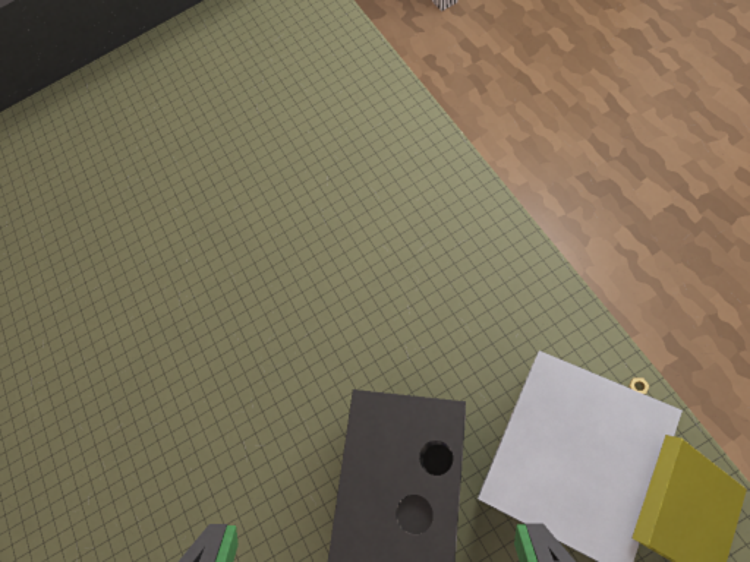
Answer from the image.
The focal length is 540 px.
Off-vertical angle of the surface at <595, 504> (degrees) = 90°
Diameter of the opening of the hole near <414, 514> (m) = 0.03 meters
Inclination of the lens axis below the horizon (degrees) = 67°
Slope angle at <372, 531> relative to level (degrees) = 0°
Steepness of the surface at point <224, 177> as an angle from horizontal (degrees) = 0°
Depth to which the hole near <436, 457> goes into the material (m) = 0.04 meters
